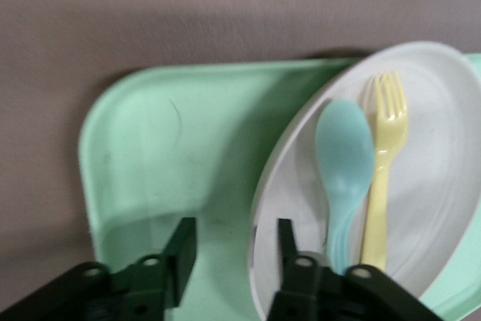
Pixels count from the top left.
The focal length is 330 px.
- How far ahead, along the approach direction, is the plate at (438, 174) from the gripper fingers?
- 8 cm in the pointing direction.
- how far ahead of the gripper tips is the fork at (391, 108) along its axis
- It's 4 cm.
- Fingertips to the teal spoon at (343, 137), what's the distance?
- That's about 8 cm.
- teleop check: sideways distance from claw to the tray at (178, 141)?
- Looks like 3 cm left.
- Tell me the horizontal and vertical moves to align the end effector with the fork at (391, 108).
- Move the gripper 9 cm right and 7 cm up.
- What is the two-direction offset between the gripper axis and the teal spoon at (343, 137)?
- In the end effector's frame, pointing the fingers straight at the teal spoon at (343, 137) calls for a shift of 6 cm right and 6 cm up.
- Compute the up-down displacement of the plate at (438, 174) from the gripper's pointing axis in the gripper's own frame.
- The plate at (438, 174) is 2 cm up.
